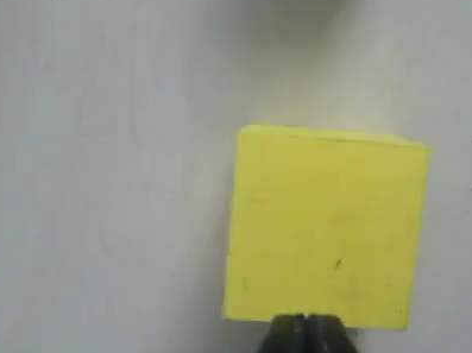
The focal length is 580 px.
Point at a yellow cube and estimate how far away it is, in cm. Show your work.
Location: (327, 205)
Endpoints: (230, 220), (418, 236)
Size in pixels = sqrt((418 - 230)^2 + (236 - 220)^2) = 189 px
Physical size: about 5.8 cm
Distance = focal length * physical size / size in pixels = 580 * 5.8 / 189 = 17.8 cm
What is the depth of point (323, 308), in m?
0.18
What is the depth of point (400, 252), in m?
0.18
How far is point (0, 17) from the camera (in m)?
0.23
